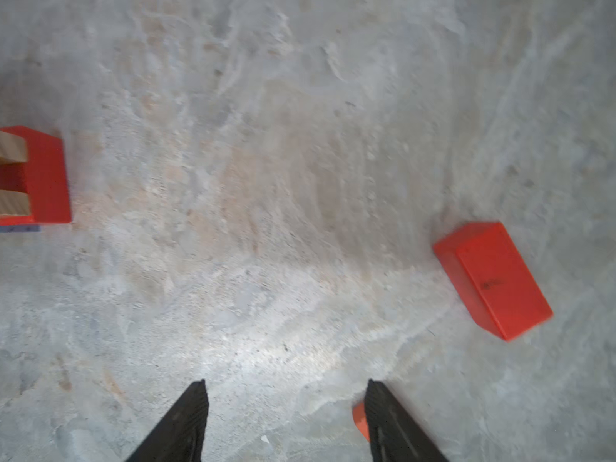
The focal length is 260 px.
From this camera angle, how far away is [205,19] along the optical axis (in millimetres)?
186

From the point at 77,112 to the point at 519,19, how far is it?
1.007 ft

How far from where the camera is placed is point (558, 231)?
7.34 inches

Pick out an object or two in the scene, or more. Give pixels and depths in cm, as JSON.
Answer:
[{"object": "red plank", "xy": [43, 176], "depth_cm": 17.1}, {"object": "red block", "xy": [494, 280], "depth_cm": 15.7}]

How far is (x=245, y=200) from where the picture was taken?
188mm

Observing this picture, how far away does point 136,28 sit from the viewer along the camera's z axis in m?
0.19

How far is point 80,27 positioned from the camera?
0.612ft

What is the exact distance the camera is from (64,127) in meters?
0.19

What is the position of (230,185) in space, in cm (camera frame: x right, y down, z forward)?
(-5.7, -3.0, 18.8)

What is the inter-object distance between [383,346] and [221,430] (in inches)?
5.51

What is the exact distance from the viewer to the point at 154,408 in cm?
19.0

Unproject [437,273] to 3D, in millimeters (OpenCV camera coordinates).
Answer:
(89, 29, 188)

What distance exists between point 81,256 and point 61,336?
66 millimetres

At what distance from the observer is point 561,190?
18.6cm

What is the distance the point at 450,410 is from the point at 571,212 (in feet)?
0.49
